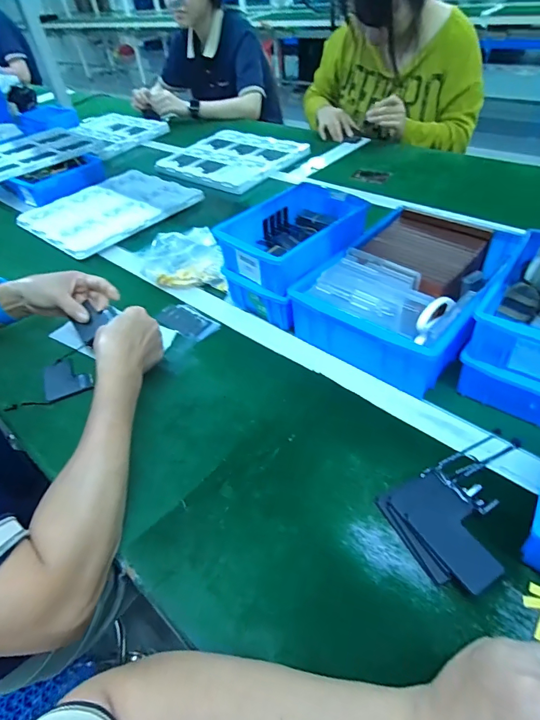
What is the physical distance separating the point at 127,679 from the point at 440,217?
2.168 feet

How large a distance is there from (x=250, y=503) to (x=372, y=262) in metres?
0.347

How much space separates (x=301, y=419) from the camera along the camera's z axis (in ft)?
1.560

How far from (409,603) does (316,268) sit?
39.5 cm

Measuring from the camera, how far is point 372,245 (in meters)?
0.602

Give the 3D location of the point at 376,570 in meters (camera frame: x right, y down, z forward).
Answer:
(0.092, 0.182, 0.353)

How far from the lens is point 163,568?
0.369 meters

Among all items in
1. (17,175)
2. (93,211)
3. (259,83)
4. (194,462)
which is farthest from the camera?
(259,83)

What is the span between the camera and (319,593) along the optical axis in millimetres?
344

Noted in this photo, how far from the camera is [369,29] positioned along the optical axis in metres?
1.029

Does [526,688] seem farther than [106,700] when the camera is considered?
No

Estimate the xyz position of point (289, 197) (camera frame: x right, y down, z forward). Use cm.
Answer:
(3.1, -26.0, 65.3)

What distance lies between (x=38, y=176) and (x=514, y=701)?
1268 millimetres

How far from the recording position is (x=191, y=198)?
0.937 m

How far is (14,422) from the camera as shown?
51.4 cm

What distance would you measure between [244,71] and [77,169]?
0.730 m

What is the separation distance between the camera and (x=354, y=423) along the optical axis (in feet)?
1.524

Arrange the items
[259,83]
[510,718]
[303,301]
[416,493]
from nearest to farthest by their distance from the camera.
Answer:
[510,718] < [416,493] < [303,301] < [259,83]

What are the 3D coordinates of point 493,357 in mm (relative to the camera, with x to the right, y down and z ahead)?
(227, -3, 416)

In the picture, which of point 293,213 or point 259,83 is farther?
point 259,83

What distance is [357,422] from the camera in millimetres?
464

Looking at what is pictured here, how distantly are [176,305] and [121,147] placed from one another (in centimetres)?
90.3

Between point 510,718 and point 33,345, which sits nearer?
point 510,718
